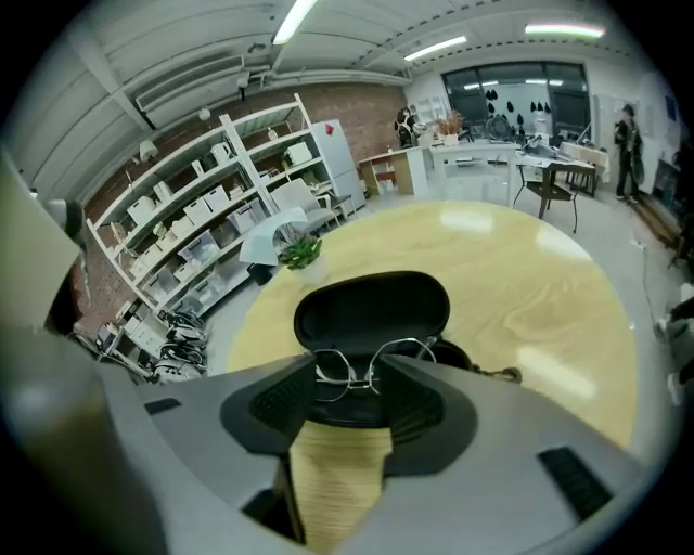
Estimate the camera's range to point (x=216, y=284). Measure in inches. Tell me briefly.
Looking through the camera, point (x=216, y=284) is about 66.8 inches away.

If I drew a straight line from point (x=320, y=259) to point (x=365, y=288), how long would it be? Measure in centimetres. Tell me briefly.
The 3D distance between point (x=320, y=259) and point (x=365, y=288) comes to 10.8 centimetres.

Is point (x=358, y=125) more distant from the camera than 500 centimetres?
Nope

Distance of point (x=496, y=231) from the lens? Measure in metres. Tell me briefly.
Point (x=496, y=231) is at a depth of 0.214 metres.

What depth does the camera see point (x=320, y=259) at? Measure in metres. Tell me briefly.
The distance from the camera to point (x=320, y=259) is 0.256 metres.

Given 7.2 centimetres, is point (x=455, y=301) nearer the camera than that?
Nope

